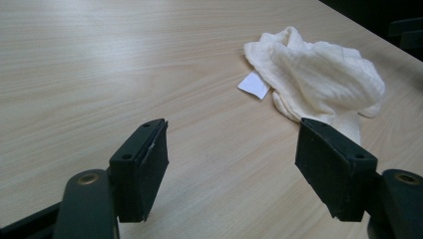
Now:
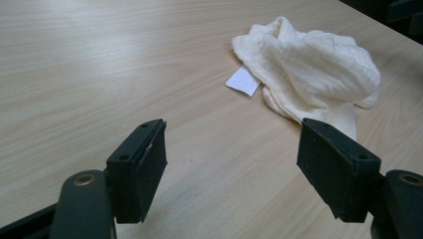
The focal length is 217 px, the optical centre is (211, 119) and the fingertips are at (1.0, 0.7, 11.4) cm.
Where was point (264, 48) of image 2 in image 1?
[274, 55]
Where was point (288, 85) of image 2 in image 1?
[297, 90]
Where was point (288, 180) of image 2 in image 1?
[296, 180]
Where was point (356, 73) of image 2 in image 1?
[363, 82]
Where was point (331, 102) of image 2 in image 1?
[338, 108]
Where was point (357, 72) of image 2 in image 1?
[364, 81]
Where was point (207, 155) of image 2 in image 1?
[216, 154]
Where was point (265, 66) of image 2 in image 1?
[275, 72]
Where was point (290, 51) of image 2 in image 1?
[301, 58]
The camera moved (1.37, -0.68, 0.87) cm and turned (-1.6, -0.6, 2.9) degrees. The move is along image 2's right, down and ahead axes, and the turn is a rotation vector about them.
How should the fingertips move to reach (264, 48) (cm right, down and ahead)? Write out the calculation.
In image 1: (274, 55)
Lens distortion: small, but the point shifts too little to triangulate reliably
Depth by eye ≈ 24.9 cm
Right of the camera = (x - centre x) * depth / focal length = (264 - 211) * 24.9 / 217 = 6.1 cm
Down from the camera = (y - centre y) * depth / focal length = (48 - 119) * 24.9 / 217 = -8.1 cm
From the fingertips = (right, down, depth) - fingertips = (6.1, -8.1, 24.9) - (1.0, 0.7, 11.4) = (5.1, -8.8, 13.5) cm
Is that point where the fingertips would close? no
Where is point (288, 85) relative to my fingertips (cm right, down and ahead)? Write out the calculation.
In image 1: (297, 90)
Lens distortion: small
Without the rotation = (297, 90) rotated by (1.6, 0.6, -2.9) degrees = (298, 79)
Shift in x = 298 - 288 = 10 px
Pixels from centre = 298 - 211 = 87 px
Depth = (focal length * move right - pixels from centre * move ahead) / shift = (217 * 1.37 - 87 * 0.87) / 10 = (297.29 - 75.69) / 10 = 221.6 / 10 = 22.2 cm
Right of the camera = (x - centre x) * depth / focal length = (288 - 211) * 22.2 / 217 = 7.9 cm
Down from the camera = (y - centre y) * depth / focal length = (85 - 119) * 22.2 / 217 = -3.5 cm
From the fingertips = (right, down, depth) - fingertips = (7.9, -3.5, 22.2) - (1.0, 0.7, 11.4) = (6.9, -4.2, 10.8) cm
Is that point where the fingertips would close? no
